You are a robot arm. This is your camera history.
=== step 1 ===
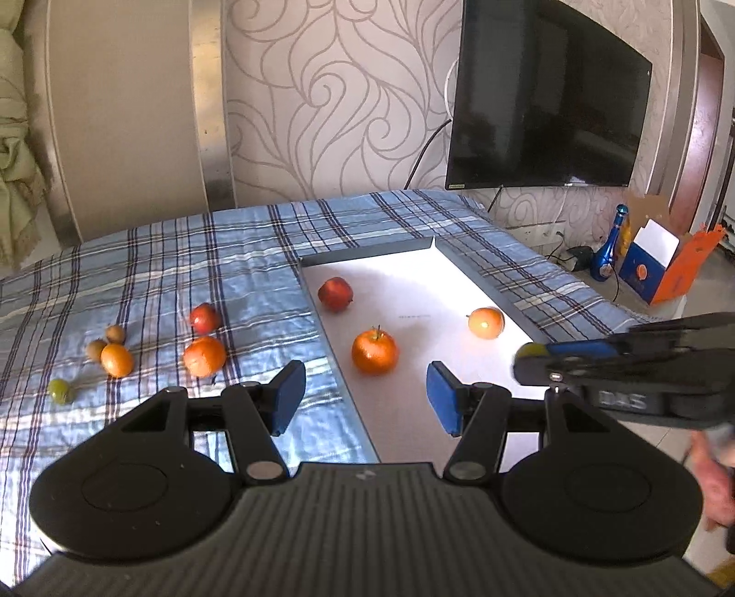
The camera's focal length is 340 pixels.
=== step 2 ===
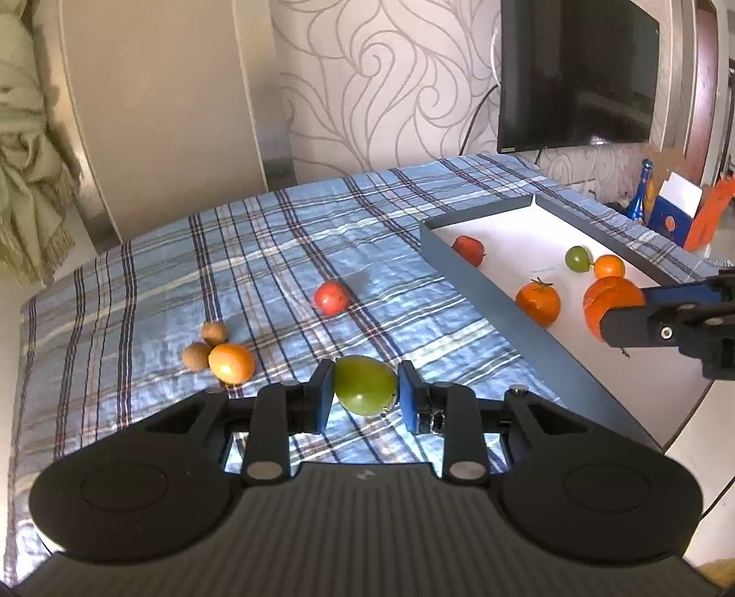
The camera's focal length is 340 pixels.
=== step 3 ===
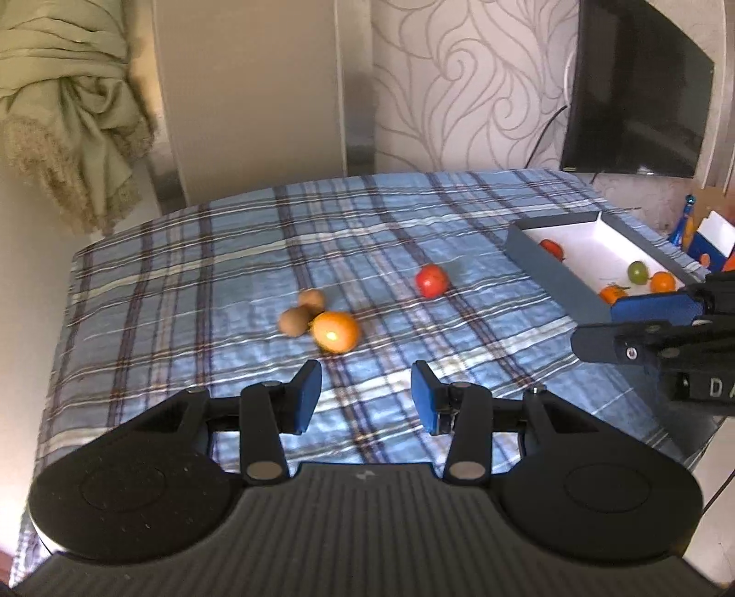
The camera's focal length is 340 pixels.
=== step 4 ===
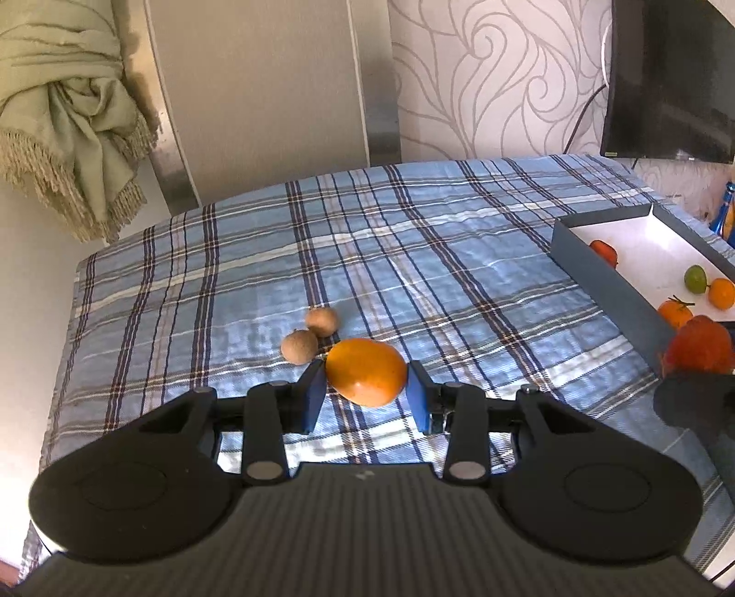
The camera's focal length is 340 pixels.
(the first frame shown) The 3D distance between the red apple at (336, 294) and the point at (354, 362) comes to 9.1 cm.
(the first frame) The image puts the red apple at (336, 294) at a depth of 35.0 cm.
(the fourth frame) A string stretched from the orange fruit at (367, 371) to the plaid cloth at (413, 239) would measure 22.8 cm.
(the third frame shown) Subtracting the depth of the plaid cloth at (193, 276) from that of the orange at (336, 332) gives -9.8 cm.
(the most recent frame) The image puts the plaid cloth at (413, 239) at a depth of 34.4 cm.
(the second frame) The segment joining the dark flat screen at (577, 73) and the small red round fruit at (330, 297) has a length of 88.0 cm.
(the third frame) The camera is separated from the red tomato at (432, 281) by 30.6 cm.
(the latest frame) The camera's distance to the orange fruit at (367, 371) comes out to 13.7 cm.
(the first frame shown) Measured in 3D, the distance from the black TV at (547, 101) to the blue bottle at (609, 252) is 67.7 cm.
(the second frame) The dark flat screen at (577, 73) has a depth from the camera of 63.5 cm.
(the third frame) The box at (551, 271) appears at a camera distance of 29.8 cm.
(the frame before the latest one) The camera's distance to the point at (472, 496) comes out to 5.0 cm.
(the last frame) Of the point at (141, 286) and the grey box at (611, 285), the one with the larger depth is the point at (141, 286).
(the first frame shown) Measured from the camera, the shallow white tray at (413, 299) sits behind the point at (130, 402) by 12.9 cm.
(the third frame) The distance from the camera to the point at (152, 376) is 24.5 cm.
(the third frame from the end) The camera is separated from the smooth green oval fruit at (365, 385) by 14.3 cm.
